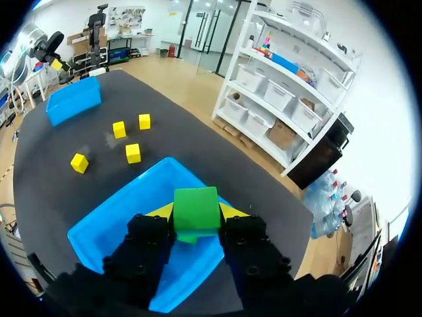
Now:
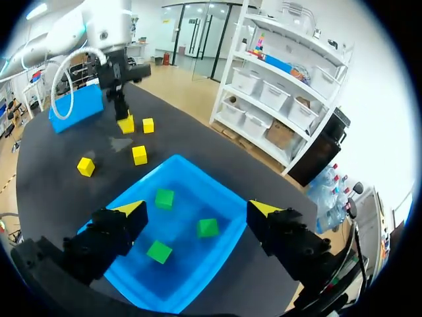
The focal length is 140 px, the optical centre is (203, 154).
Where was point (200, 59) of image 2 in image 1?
[206, 53]
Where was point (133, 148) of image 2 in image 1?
[127, 146]
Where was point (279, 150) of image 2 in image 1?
[280, 151]
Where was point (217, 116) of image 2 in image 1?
[220, 112]
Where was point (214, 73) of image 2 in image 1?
[219, 68]
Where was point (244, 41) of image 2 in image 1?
[252, 38]
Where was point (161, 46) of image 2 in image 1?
[167, 38]
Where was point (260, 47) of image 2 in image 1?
[267, 45]
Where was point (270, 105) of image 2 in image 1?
[273, 105]
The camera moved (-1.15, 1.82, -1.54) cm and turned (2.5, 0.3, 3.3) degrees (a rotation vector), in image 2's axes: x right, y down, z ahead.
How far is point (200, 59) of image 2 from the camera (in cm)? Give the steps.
Match in image 1: (206, 53)
Lens distortion: too large to triangulate
Depth ≈ 274.0 cm
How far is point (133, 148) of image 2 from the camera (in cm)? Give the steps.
Match in image 1: (127, 146)
Lens distortion: too large to triangulate
Depth ≈ 29.4 cm
